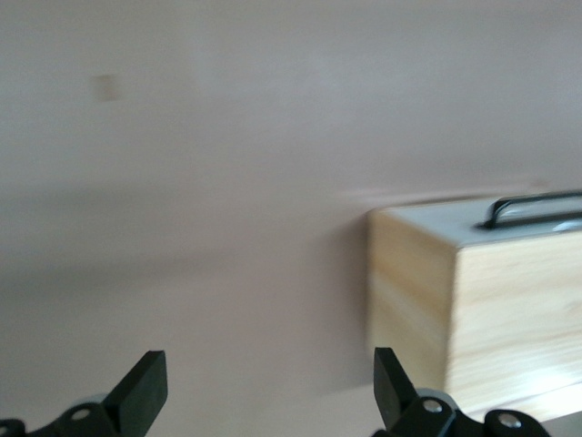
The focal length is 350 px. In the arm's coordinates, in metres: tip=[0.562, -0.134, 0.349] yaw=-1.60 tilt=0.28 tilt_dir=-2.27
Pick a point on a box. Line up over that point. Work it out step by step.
Box: at (491, 310)
Spot straight below the gripper: (231, 205)
Offset right in the image ≈ 0.267 m
Offset up in the image ≈ -0.094 m
Image right, in the arm's axes = (cos(yaw), sin(yaw)) = (cos(-1.60), sin(-1.60)) = (-0.029, -1.000)
Image up, in the arm's axes = (-sin(yaw), cos(yaw)) = (1.000, -0.029)
Move = offset right * image right + offset up * image up = 0.267 * (-0.029, -1.000) + (-0.094) * (1.000, -0.029) = (-0.102, -0.264) m
New position = tip + move = (0.562, -0.134) + (-0.102, -0.264) = (0.460, -0.398) m
Length of the move = sqrt((-0.102)^2 + (-0.264)^2) = 0.283 m
Lined up before the move (within 0.02 m)? 0.283 >= 0.02, so no
